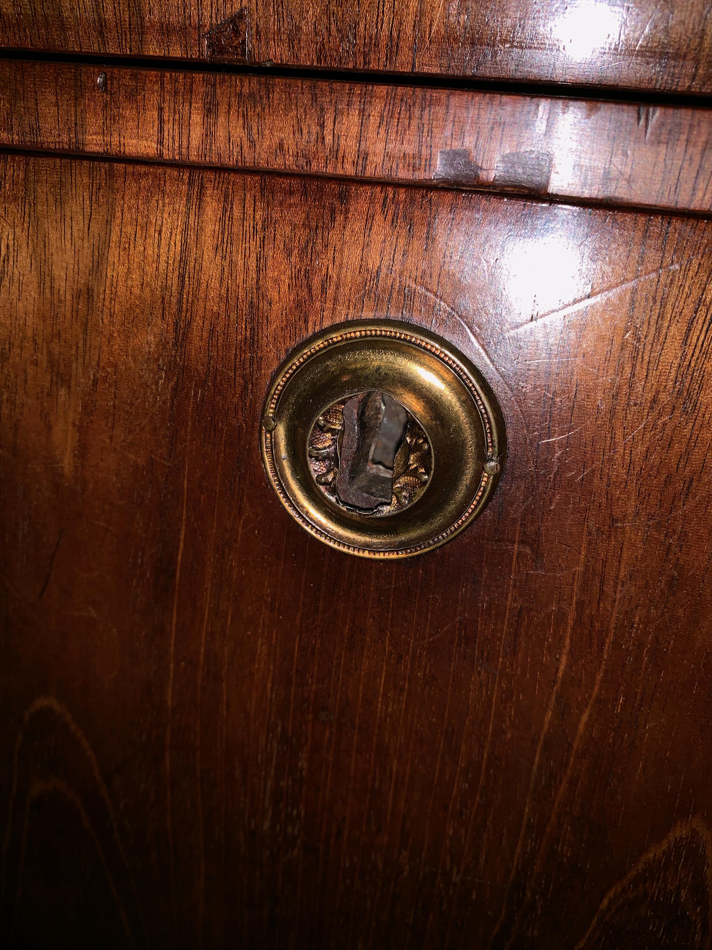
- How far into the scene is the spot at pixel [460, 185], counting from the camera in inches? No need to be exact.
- 6 in
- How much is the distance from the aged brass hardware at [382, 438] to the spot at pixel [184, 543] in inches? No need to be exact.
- 2 in
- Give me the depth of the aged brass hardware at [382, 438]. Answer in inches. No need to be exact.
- 7 in
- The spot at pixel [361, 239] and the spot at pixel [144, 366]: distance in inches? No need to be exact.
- 2 in
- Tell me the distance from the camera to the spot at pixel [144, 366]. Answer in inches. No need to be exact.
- 7 in
